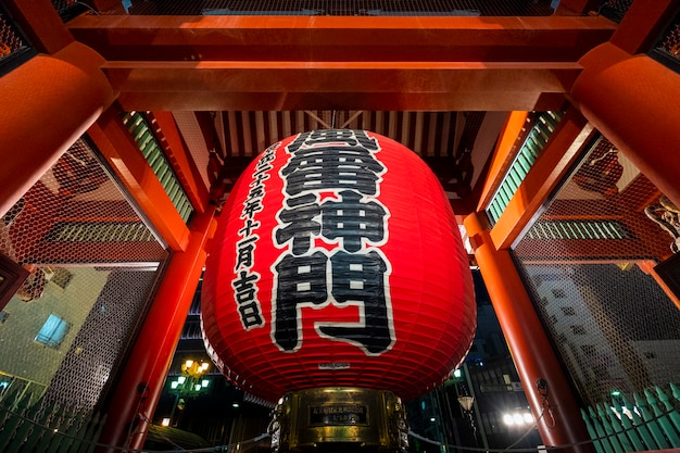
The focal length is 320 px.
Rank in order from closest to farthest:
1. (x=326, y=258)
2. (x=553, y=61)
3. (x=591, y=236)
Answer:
(x=326, y=258)
(x=553, y=61)
(x=591, y=236)

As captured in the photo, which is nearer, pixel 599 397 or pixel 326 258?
pixel 326 258

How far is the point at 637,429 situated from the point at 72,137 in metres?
5.17

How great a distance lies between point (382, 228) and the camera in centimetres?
158

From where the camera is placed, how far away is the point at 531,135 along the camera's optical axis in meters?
3.76

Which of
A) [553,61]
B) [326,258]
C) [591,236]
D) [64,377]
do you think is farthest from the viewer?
[591,236]

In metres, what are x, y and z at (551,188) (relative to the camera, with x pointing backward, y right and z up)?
(-3.46, 2.28, 0.41)

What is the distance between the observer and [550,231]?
449 cm

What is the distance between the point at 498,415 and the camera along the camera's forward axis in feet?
63.2

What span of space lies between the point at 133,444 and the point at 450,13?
5495 millimetres

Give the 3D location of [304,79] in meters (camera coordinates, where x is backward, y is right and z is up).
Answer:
(-2.96, -0.33, 1.36)

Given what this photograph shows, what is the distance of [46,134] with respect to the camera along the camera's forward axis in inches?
80.2

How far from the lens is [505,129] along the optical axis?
4344 mm

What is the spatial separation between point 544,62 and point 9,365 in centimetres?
747

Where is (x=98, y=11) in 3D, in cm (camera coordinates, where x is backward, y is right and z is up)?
(-307, -232, 207)

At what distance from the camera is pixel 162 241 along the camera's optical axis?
4145 mm

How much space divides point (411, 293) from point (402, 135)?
429cm

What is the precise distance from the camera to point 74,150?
10.8 feet

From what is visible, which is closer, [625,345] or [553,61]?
[553,61]

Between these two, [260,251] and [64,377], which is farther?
[64,377]

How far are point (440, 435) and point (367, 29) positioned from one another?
2105 centimetres

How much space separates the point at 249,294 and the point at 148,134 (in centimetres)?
327

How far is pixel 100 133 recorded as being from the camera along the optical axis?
9.67ft
